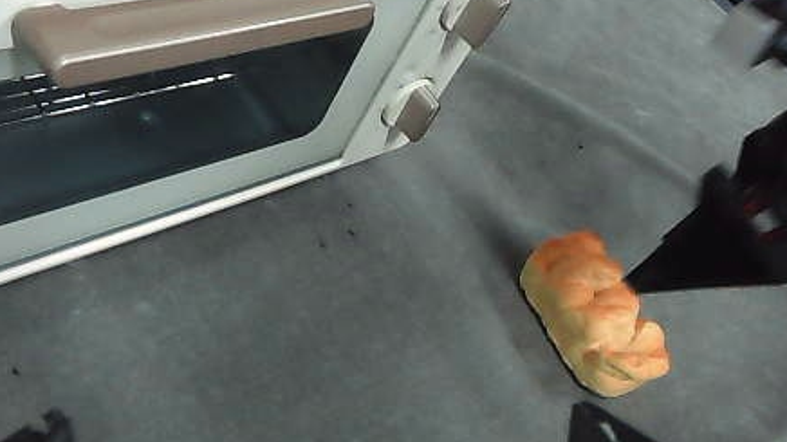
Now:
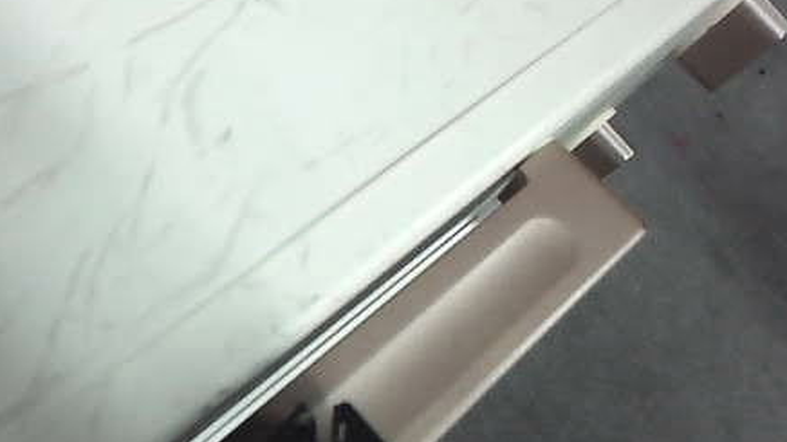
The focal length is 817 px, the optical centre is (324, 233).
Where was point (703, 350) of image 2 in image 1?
[507, 299]
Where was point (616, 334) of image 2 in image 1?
[442, 274]
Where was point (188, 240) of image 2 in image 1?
out of view
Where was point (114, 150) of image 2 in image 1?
out of view
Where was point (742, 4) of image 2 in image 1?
out of view
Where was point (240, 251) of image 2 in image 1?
out of view
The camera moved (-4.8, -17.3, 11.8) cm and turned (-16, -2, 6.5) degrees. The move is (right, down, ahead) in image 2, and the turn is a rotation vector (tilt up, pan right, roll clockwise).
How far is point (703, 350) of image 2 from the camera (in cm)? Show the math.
Same point in image 1: (507, 299)
Lens distortion: small
Corrected for the turn = (507, 299) rotated by (16, 2, -6.5) degrees = (535, 45)
Shift in y = 45 − 350 = -305 px
Pixels from centre = 45 − 233 = -188 px
Depth = (focal length × move down − pixels from centre × move ahead) / shift = (817 × (-17.3) − (-188) × 11.8) / (-305) = (-14134.1 − (-2218.4)) / (-305) = -11915.7 / (-305) = 39.1 cm
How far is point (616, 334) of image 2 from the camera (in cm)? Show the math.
Same point in image 1: (442, 274)
Lens distortion: small
Corrected for the turn = (442, 274) rotated by (16, 2, -6.5) degrees = (466, 26)
Shift in y = 26 − 334 = -308 px
Pixels from centre = 26 − 233 = -207 px
Depth = (focal length × move down − pixels from centre × move ahead) / shift = (817 × (-17.3) − (-207) × 11.8) / (-308) = (-14134.1 − (-2442.6)) / (-308) = -11691.5 / (-308) = 38.0 cm
